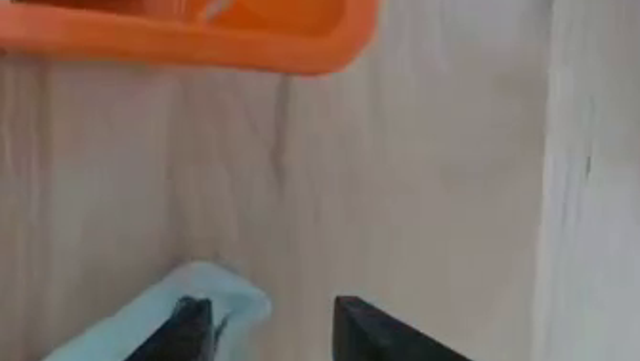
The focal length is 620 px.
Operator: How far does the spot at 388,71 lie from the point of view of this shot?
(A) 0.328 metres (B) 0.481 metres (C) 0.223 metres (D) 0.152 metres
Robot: D
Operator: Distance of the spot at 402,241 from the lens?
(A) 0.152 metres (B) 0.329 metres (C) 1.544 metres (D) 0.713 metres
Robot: A
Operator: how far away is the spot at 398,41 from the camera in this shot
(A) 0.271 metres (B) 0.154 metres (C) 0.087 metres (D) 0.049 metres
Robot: B
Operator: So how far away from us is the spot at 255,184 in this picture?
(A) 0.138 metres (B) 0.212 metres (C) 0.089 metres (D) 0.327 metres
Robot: A
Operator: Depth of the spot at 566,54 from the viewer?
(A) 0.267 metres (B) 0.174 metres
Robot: B
